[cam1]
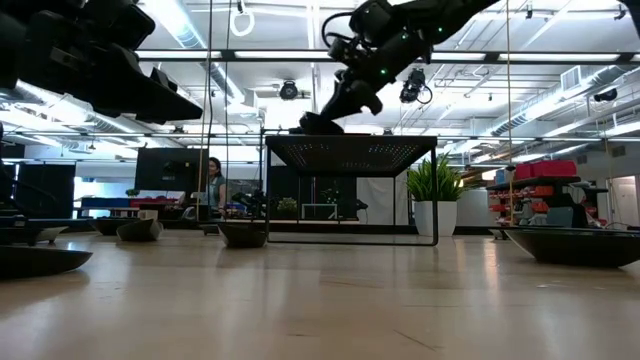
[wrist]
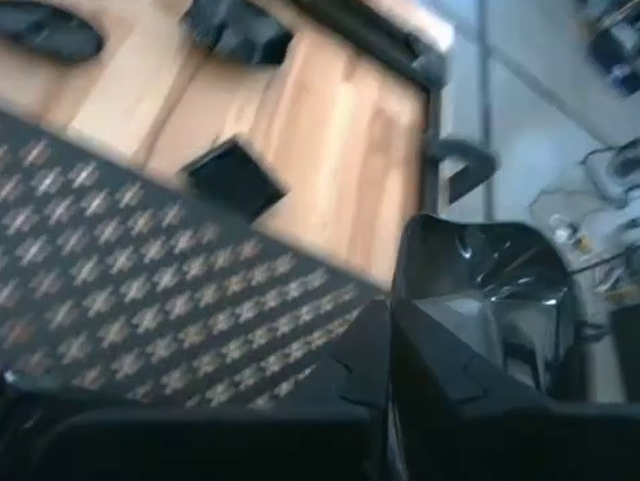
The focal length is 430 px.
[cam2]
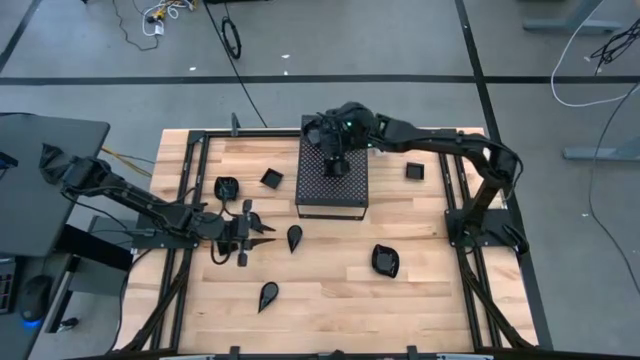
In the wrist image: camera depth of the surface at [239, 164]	346 millimetres
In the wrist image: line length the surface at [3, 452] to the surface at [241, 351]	72 millimetres
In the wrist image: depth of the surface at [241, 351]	163 millimetres
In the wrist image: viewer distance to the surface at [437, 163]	461 millimetres
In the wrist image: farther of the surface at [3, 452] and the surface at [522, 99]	the surface at [522, 99]
